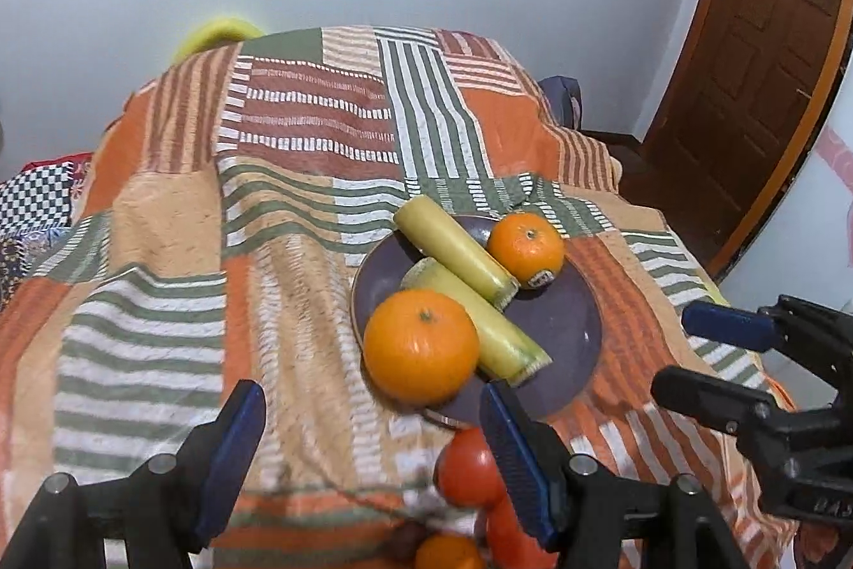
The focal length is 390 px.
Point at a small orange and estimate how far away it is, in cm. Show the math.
Location: (421, 344)
Opposite edges: (363, 347), (479, 347)
Size in pixels = 479 − 363 = 116 px
Physical size ≈ 6.5 cm
Distance = focal length × physical size ÷ size in pixels = 390 × 6.5 ÷ 116 = 21.9 cm
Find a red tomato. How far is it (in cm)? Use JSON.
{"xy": [467, 476], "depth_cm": 17.9}
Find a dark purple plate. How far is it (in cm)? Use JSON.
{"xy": [559, 315], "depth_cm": 28.8}
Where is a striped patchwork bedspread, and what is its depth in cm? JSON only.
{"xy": [99, 307], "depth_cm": 23.0}
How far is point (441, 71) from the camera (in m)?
0.507
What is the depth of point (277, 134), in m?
0.375
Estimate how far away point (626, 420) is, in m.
0.220
